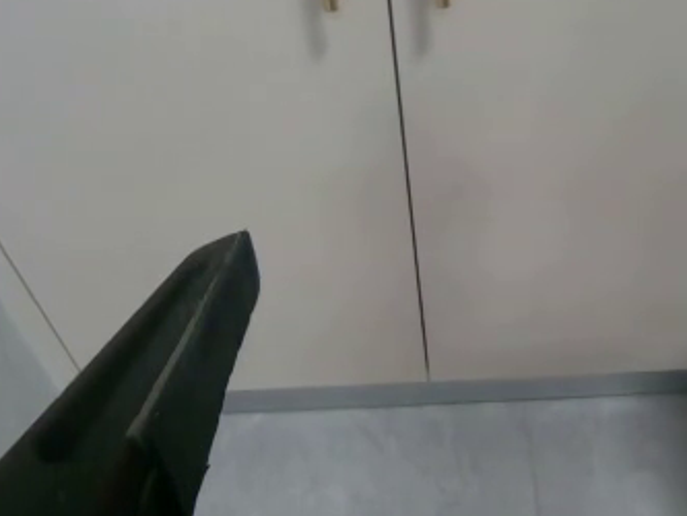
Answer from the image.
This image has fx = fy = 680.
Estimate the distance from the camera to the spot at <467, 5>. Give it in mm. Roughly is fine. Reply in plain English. The spot at <467, 5> sits about 509 mm away.
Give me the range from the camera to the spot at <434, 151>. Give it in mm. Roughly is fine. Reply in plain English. Close to 596 mm.
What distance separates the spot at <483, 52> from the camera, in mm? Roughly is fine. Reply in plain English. Its depth is about 532 mm.
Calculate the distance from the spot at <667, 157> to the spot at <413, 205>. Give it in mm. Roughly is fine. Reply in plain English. Estimated: 239 mm.
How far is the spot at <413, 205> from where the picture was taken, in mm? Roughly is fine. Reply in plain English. Roughly 635 mm.
